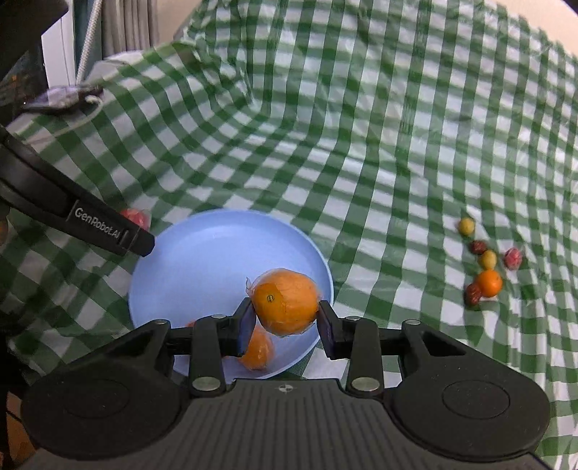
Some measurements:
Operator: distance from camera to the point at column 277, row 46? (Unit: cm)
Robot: Approximately 45.8 centimeters.
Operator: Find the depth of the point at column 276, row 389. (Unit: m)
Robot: Approximately 0.057 meters.
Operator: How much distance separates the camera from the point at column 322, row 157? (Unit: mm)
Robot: Approximately 456 millimeters.
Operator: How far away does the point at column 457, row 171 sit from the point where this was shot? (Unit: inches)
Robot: Approximately 17.1 inches.
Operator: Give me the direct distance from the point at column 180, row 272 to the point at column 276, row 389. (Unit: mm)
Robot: Approximately 239 millimeters.
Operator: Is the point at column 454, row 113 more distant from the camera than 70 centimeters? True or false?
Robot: False.
